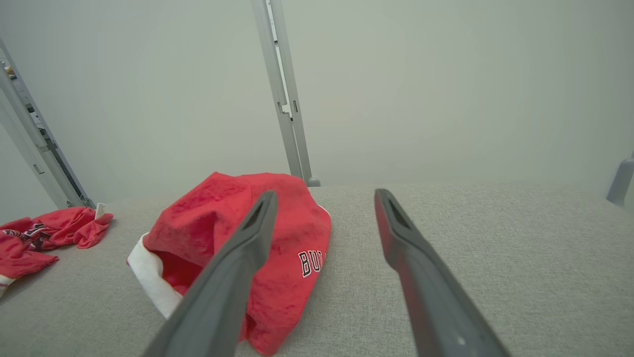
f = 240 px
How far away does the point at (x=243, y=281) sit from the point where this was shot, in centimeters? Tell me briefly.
The range from the camera to the point at (x=243, y=281) is 7.6 cm.
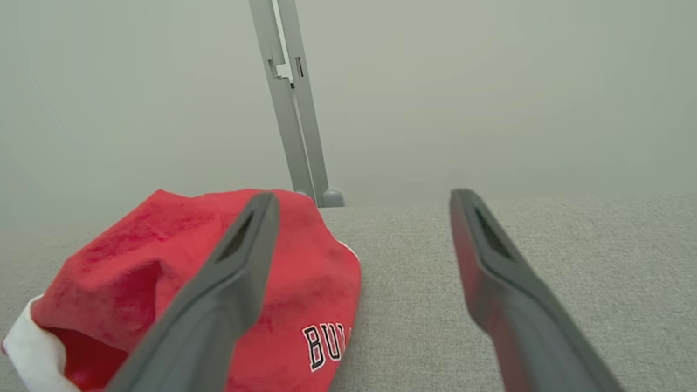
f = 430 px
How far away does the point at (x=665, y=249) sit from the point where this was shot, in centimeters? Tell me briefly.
The range from the camera to the point at (x=665, y=249) is 35.6 cm.
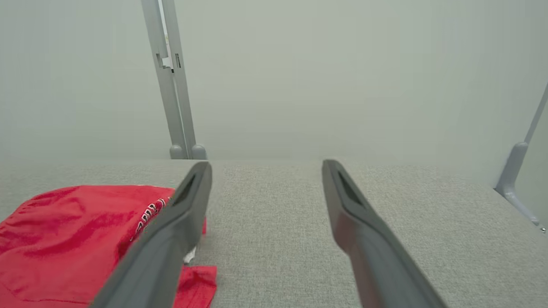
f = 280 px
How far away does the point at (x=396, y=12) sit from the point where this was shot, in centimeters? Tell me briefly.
The range from the camera to the point at (x=396, y=12) is 65.7 cm.
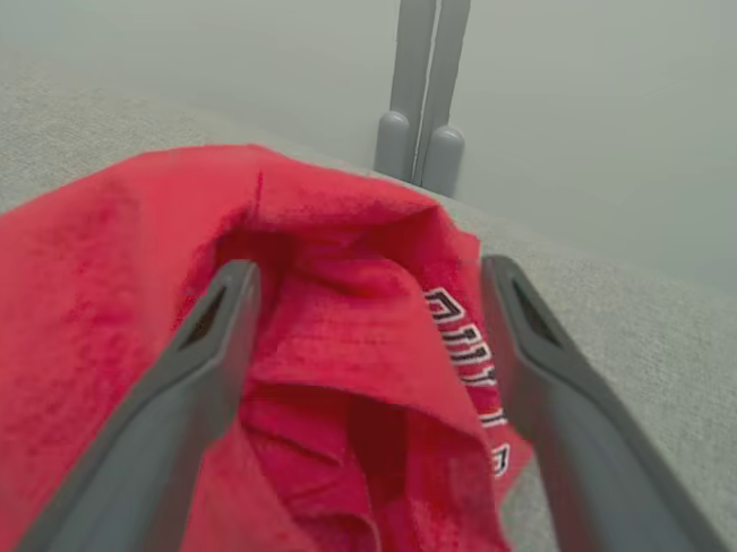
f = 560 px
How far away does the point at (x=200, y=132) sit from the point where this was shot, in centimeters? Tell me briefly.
The range from the camera to the point at (x=200, y=132) is 37.9 cm.
